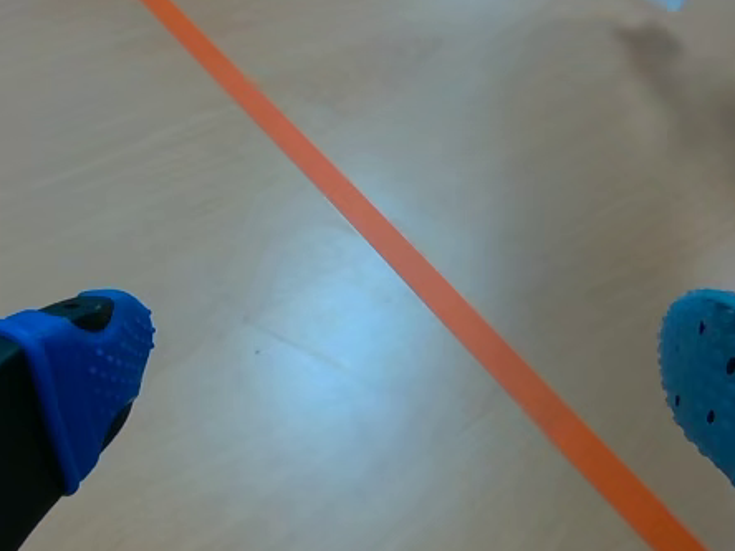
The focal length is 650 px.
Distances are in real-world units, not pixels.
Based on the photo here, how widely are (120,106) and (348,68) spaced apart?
0.164m

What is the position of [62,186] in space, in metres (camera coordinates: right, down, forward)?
(-0.188, -0.055, 0.396)

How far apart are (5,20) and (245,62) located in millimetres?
193

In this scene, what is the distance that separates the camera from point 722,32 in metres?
0.542

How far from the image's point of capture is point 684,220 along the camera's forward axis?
41.0 centimetres

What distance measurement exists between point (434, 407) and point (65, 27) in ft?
1.328

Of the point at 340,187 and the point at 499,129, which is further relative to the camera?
the point at 499,129

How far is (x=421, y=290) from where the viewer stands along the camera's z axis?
365 mm

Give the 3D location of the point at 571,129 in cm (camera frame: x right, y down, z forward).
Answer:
(14.2, -10.1, 45.7)

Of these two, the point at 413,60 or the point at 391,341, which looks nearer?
the point at 391,341

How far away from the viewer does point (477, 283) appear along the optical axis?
1.217ft

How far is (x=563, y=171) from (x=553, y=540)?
0.240 meters

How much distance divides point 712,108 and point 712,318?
453mm

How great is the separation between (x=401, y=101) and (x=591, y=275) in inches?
7.18

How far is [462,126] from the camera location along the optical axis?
1.479ft

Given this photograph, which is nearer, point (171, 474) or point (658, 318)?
point (171, 474)

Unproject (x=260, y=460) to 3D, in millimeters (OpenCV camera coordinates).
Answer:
(-50, 87, 302)

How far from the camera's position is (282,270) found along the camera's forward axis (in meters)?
0.368

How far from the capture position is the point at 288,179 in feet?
1.349

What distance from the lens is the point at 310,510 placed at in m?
0.290

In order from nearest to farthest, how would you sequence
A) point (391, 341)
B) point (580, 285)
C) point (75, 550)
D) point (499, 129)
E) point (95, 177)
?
point (75, 550) < point (391, 341) < point (580, 285) < point (95, 177) < point (499, 129)

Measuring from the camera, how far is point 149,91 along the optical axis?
0.454 m

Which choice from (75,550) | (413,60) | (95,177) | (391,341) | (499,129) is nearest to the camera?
(75,550)
